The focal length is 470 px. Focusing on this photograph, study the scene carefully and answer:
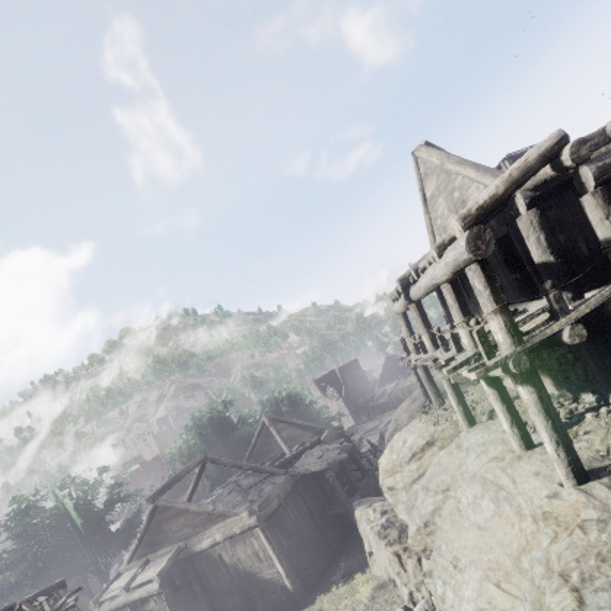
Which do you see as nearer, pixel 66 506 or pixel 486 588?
pixel 486 588

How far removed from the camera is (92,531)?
106 ft

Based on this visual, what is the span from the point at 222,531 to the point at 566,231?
19.1 metres

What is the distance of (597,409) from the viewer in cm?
1062

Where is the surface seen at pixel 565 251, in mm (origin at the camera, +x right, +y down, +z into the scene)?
(5740, -1114, 10649)

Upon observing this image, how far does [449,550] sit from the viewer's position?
1052 centimetres

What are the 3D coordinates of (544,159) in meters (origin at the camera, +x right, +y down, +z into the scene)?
(4.38, -2.60, 9.03)

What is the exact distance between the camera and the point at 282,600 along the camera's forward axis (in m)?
20.1

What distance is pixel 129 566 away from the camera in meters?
23.2

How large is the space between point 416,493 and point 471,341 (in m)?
7.94

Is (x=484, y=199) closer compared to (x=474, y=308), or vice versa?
(x=484, y=199)

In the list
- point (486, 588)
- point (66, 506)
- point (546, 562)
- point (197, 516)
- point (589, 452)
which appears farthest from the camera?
point (66, 506)

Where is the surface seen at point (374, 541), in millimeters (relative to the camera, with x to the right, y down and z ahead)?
(2517, 8735, 16276)

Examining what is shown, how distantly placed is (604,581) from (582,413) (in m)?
6.06

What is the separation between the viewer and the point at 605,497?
728cm

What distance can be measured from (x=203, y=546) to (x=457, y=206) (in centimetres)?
1888

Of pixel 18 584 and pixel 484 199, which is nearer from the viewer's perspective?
pixel 484 199

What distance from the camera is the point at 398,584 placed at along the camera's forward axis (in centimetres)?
1479

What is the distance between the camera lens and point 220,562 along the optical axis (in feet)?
69.6

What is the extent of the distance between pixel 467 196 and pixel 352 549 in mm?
19081

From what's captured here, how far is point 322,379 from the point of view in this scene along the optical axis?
71.0 metres

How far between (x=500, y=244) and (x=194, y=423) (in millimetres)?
38621

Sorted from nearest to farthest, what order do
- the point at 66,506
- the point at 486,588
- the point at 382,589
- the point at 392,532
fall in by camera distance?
the point at 486,588 → the point at 392,532 → the point at 382,589 → the point at 66,506
